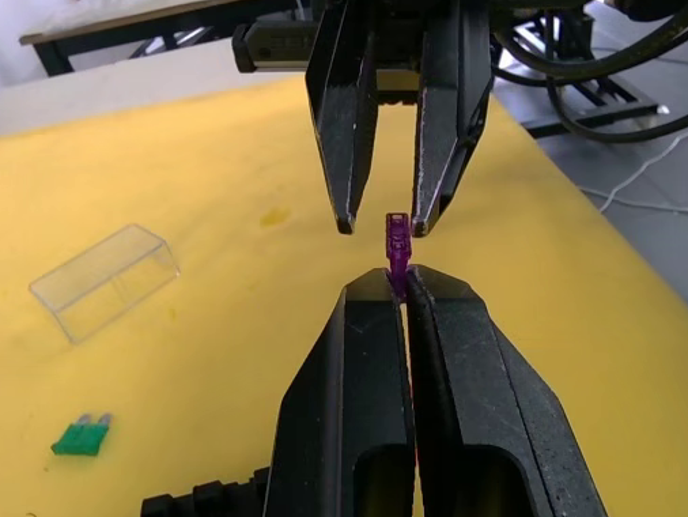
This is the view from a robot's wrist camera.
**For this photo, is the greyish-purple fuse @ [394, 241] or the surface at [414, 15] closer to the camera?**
the greyish-purple fuse @ [394, 241]

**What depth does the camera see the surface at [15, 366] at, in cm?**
about 27.2 centimetres

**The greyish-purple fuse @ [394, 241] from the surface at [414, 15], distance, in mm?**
about 86 millimetres

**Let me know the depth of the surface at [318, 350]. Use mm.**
about 76 millimetres

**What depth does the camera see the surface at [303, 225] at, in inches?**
about 12.3 inches

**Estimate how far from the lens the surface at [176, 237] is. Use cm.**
about 33.2 centimetres

